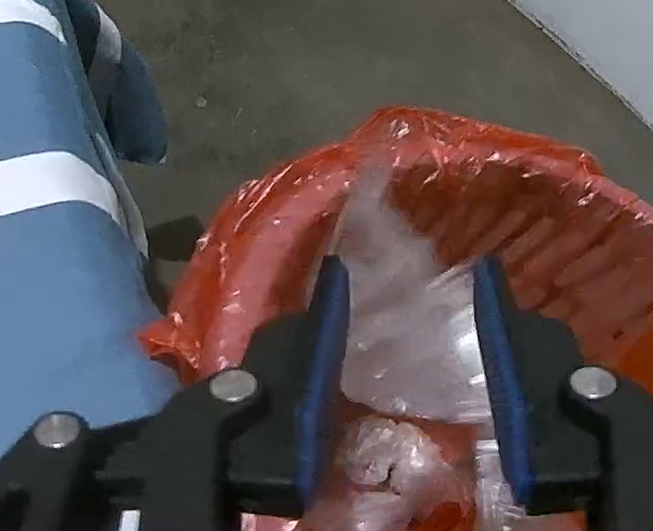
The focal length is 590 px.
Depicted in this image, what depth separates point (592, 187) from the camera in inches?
11.74

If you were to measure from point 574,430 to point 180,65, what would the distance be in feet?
3.627

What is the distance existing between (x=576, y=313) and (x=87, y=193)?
0.286 m

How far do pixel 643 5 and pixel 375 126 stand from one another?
1.318 metres

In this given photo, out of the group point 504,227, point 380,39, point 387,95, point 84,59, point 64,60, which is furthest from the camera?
point 380,39

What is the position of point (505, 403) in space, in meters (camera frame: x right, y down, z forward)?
(0.026, 0.022, 0.085)

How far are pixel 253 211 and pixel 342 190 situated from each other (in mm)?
41

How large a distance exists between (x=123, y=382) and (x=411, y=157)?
0.166m

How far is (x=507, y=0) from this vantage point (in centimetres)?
156.8

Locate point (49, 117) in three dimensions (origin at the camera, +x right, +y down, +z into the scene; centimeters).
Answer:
(-12.8, -6.0, 24.2)

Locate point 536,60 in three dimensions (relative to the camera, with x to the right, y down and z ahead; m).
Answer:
(0.540, -0.521, 1.386)

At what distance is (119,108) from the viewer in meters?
0.568

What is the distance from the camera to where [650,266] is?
302 mm

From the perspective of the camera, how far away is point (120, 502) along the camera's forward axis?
7.8cm

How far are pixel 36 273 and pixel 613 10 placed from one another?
1518 millimetres

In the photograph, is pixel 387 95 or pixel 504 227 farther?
pixel 387 95

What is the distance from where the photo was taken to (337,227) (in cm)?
24.5

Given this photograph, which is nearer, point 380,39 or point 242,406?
point 242,406

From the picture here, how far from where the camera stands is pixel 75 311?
7.60 inches

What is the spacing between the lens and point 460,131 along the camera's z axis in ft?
0.953

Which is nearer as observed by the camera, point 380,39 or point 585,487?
point 585,487

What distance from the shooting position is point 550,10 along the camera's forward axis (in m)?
1.450

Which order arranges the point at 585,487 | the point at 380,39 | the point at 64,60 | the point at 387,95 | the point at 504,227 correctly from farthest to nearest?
1. the point at 380,39
2. the point at 387,95
3. the point at 504,227
4. the point at 64,60
5. the point at 585,487
